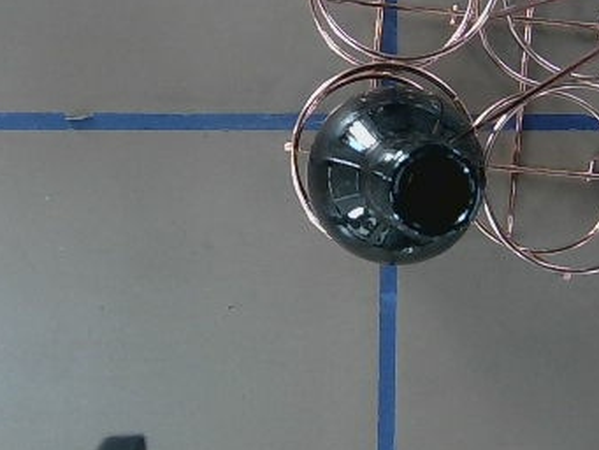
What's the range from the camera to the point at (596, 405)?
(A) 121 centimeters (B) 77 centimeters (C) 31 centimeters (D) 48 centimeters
(D) 48 centimeters
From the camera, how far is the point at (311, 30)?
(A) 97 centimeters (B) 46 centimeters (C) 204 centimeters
(B) 46 centimeters
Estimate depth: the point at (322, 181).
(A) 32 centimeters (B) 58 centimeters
(A) 32 centimeters
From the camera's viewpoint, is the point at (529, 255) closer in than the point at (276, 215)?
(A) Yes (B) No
(A) Yes
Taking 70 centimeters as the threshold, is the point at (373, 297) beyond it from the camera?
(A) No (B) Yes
(A) No
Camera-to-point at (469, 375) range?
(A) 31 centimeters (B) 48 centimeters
(B) 48 centimeters
